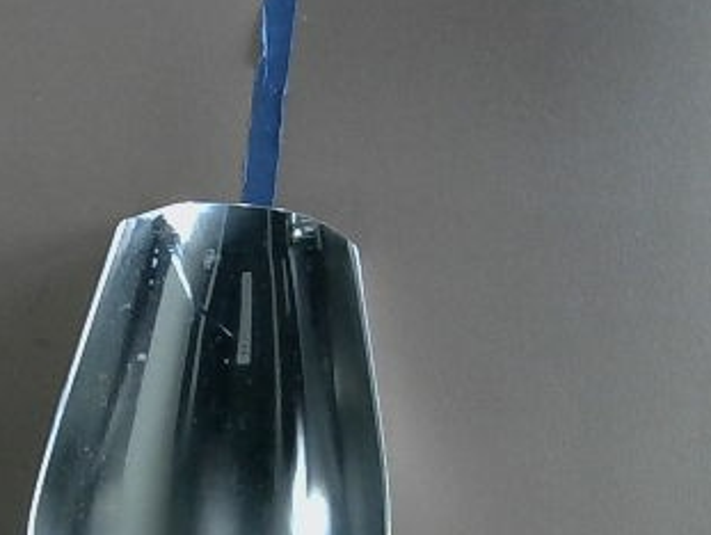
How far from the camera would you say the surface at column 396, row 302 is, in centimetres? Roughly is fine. 32
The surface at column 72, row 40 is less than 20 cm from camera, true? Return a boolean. false
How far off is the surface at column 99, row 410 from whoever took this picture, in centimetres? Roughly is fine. 29
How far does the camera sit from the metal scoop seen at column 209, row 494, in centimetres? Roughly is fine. 29
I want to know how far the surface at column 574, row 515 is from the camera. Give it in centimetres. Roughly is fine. 32
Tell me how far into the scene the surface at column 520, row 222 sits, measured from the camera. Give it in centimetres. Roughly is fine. 32
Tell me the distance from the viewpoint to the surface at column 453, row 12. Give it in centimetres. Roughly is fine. 33
